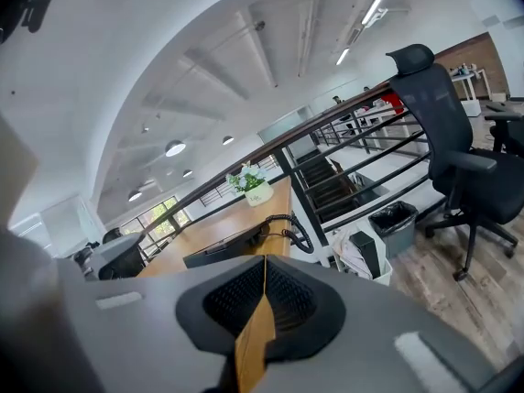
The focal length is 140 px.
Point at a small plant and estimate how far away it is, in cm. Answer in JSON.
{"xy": [252, 175], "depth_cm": 53.9}
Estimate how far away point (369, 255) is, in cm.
51.1
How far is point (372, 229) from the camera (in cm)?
62.3
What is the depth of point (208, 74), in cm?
286.7
